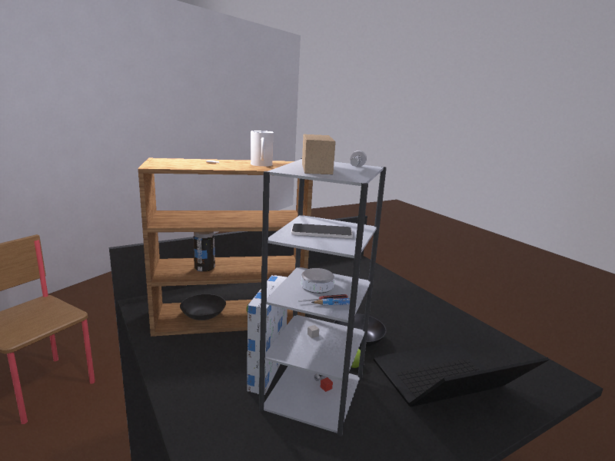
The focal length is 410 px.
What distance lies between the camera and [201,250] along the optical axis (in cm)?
137.1

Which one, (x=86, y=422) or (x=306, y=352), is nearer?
(x=306, y=352)

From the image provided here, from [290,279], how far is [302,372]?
315 millimetres

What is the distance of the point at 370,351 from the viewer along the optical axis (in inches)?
53.05

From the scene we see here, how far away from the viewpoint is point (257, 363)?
1.100 m

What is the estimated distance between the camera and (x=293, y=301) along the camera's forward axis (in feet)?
3.223

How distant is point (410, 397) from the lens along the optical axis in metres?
1.131

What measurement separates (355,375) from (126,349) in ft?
3.197

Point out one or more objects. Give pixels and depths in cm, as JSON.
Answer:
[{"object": "can", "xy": [317, 280], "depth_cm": 101.9}, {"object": "box", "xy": [318, 154], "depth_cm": 86.8}, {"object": "jar", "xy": [204, 251], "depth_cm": 137.3}, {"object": "bowl", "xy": [203, 306], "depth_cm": 152.3}]

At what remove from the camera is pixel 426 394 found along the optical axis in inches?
40.72

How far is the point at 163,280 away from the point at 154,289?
0.220ft

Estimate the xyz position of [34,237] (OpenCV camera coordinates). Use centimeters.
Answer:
(-157.6, 3.8, 237.4)

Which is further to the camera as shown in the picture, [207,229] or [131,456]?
[131,456]

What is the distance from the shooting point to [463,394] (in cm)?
116.6

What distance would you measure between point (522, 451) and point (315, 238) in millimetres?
1986

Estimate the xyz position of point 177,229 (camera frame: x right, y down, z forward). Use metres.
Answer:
(-0.401, -0.004, 1.265)

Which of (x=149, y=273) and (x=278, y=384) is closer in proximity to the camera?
(x=278, y=384)

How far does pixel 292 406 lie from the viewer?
1.082m
